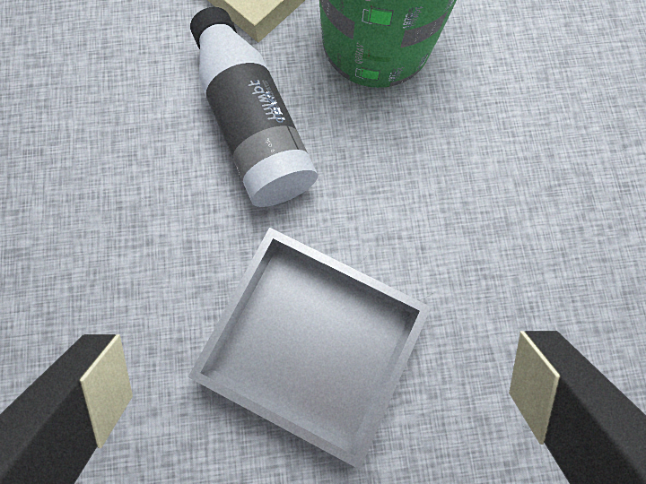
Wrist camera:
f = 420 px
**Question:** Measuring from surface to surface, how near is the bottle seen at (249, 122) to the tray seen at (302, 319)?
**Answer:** Approximately 2.1 centimetres.

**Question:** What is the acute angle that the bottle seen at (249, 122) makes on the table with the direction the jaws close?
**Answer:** Approximately 66°.

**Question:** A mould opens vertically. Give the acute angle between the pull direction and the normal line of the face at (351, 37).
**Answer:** Approximately 87°.

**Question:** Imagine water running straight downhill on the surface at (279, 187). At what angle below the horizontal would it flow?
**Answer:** Approximately 90°.

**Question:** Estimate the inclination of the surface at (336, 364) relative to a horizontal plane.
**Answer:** Approximately 0°.

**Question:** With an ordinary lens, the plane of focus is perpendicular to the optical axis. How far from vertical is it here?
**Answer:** Approximately 78°.

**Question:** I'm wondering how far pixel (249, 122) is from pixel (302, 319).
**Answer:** Approximately 13.1 centimetres.

